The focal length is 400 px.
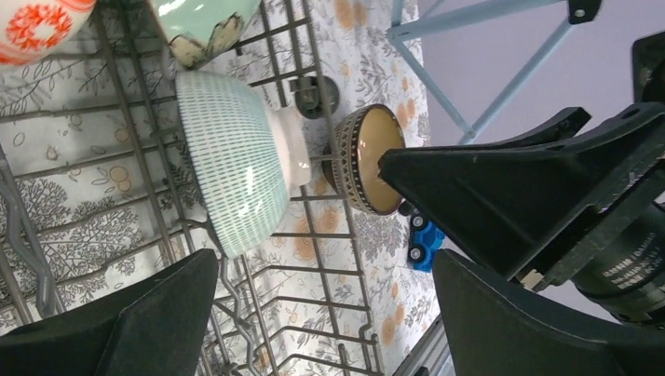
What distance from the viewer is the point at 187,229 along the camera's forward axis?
0.27 m

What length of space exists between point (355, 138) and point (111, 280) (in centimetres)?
22.7

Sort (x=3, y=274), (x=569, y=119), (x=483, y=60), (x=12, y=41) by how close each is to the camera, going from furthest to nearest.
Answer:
(x=483, y=60) → (x=569, y=119) → (x=3, y=274) → (x=12, y=41)

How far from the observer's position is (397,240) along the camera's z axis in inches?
22.34

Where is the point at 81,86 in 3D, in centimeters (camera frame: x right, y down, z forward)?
(-14.2, -5.8, 22.7)

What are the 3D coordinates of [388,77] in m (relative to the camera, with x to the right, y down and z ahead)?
(0.079, -0.154, 0.565)

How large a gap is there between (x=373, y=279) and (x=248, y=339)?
8.97 inches

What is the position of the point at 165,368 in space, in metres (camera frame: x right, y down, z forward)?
(-0.043, 0.047, 0.101)

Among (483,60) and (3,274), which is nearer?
(3,274)

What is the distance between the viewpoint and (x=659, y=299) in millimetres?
192

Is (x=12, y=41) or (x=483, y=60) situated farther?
(x=483, y=60)

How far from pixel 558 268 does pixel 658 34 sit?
13.5 centimetres

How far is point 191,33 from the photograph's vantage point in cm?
20.1

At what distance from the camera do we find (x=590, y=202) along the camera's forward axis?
178 millimetres

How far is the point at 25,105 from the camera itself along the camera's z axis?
0.668 feet

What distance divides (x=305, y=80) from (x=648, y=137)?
18.7 cm

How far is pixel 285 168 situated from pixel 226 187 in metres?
0.04

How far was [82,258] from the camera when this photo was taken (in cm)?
22.2

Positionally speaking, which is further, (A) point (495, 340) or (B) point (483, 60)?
(B) point (483, 60)

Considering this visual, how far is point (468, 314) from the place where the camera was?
0.11 meters

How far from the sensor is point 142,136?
256 millimetres

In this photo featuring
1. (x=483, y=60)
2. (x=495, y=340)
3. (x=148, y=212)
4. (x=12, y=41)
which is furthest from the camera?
(x=483, y=60)

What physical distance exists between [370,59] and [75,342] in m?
0.50
